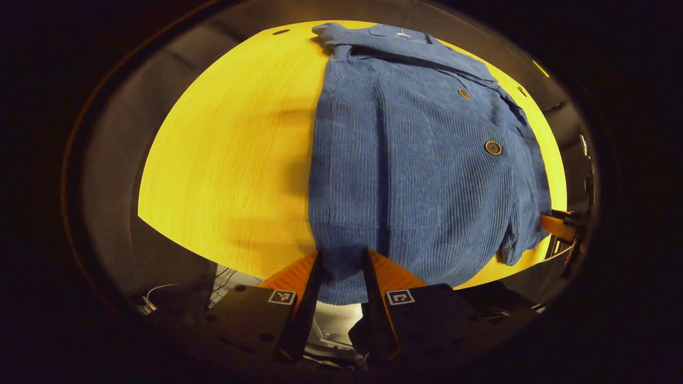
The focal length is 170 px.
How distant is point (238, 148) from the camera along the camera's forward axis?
15.0 centimetres

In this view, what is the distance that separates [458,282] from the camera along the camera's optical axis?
0.447ft

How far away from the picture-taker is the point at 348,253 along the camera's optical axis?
0.138 metres

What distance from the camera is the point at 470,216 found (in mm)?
131

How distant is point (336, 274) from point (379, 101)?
0.656ft

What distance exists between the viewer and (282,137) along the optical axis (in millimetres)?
152

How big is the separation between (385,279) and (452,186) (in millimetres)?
119

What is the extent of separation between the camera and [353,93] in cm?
15.7

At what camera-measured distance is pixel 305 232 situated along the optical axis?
0.465 ft

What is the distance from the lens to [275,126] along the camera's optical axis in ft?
0.503

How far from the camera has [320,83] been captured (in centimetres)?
16.0

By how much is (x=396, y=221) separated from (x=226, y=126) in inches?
8.56

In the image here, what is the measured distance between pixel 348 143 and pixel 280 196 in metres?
0.080

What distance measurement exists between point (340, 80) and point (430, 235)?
0.215 meters

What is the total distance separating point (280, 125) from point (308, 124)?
1.17 inches

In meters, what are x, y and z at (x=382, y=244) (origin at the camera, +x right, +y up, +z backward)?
(0.035, -0.047, -0.137)

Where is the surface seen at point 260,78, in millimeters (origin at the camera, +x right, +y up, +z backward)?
(-113, 187, -163)

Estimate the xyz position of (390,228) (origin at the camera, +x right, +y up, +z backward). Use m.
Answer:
(0.040, -0.030, -0.135)
